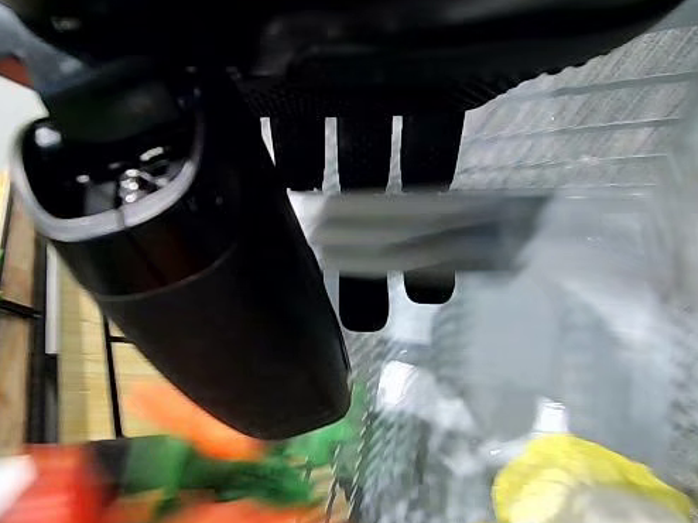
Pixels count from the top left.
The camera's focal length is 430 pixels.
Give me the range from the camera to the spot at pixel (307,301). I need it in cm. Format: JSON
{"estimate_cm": 7.2}
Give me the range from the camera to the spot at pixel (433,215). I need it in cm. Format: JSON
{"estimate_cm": 12.5}
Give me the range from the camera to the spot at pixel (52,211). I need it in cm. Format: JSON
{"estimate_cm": 5.1}
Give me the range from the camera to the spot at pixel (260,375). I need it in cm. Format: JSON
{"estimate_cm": 7.5}
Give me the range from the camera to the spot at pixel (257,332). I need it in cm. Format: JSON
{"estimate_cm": 6.7}
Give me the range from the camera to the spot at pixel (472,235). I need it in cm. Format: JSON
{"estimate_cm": 12.9}
